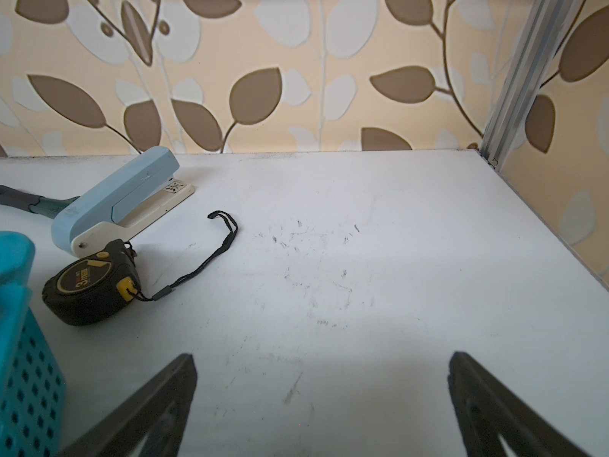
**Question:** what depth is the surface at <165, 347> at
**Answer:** 8.5 in

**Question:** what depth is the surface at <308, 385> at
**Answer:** 7.3 in

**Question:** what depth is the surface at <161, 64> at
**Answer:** 16.2 in

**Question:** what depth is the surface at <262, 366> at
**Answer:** 7.8 in

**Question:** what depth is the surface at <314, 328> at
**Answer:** 8.5 in

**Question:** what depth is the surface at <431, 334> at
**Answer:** 8.1 in

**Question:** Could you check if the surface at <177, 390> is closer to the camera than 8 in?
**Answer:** Yep

